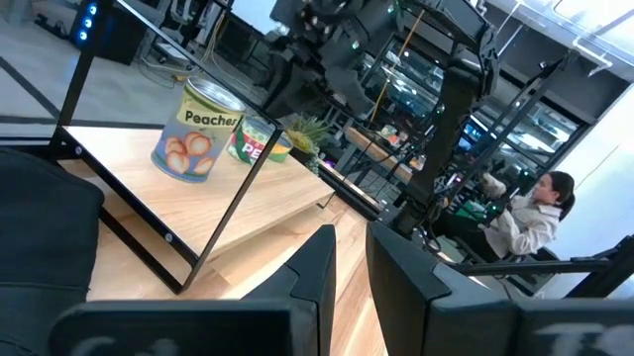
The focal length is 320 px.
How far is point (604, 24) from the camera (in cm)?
314.7
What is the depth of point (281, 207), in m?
0.453
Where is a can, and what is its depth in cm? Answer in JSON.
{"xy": [196, 132], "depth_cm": 32.8}
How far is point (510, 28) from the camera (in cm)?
359.0
